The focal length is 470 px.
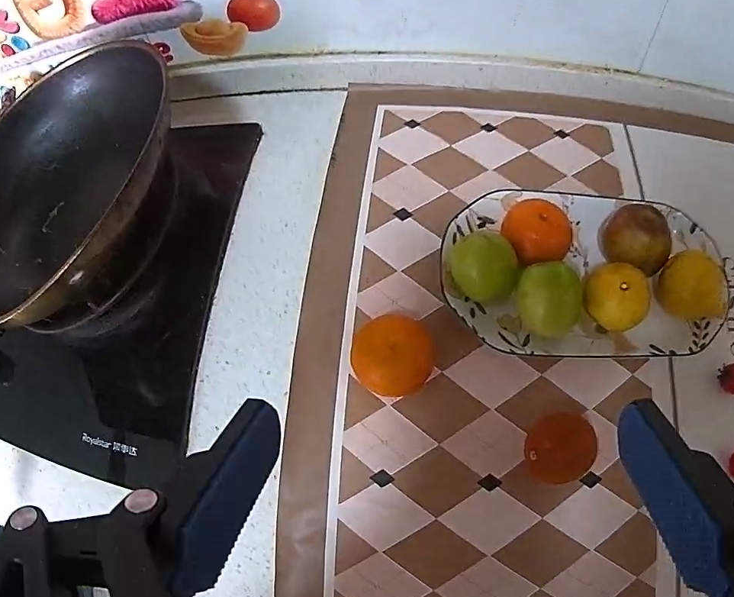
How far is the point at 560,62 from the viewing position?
1.472ft

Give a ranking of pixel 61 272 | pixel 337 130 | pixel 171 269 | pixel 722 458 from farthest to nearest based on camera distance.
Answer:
pixel 337 130
pixel 171 269
pixel 722 458
pixel 61 272

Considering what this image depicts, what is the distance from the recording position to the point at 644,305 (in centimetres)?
32.0

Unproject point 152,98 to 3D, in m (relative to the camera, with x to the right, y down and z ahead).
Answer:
(-0.200, -0.173, 0.364)

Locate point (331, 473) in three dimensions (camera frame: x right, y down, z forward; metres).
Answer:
(-0.032, 0.139, 0.355)

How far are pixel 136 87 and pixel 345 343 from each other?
315 mm

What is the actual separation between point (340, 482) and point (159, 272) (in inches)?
10.39

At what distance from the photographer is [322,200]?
0.456 m

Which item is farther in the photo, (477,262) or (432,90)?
(432,90)

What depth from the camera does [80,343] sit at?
1.381ft

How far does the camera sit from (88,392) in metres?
0.400

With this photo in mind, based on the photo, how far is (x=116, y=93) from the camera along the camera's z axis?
398 mm

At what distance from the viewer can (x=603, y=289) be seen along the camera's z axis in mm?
331

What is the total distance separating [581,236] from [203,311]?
0.360m

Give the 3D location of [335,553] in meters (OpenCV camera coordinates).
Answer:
(-0.032, 0.199, 0.329)

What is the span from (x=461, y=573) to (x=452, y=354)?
0.594 ft

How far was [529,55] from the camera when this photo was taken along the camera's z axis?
1.478 feet

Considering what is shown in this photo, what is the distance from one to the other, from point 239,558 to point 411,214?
0.346 m

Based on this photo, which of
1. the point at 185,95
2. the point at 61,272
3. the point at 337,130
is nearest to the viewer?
the point at 61,272

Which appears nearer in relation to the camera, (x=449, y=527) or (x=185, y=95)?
(x=449, y=527)

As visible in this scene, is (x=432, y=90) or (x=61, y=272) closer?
(x=61, y=272)

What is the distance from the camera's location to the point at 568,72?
0.448 meters

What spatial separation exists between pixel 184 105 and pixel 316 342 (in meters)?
0.376
